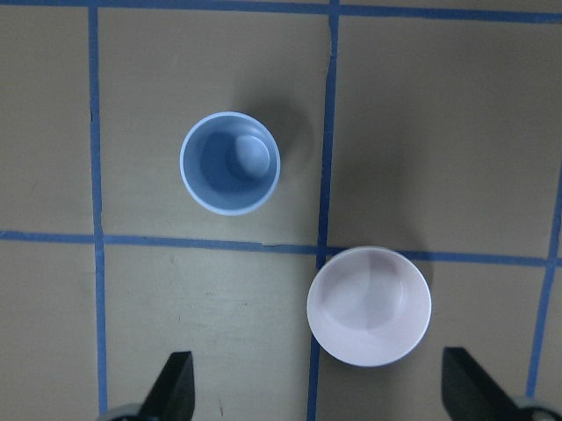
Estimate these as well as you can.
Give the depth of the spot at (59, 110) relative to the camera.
16.5 in
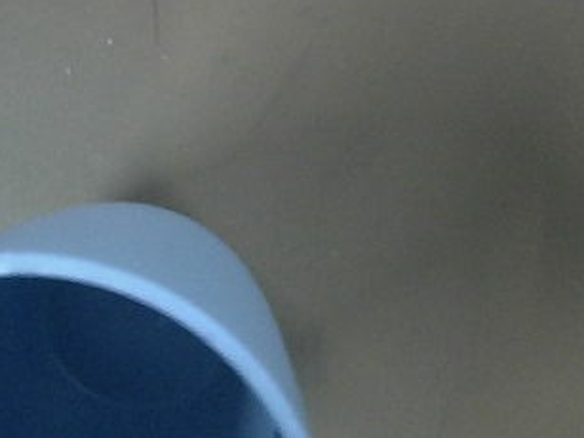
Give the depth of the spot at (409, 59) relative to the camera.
8.2 in
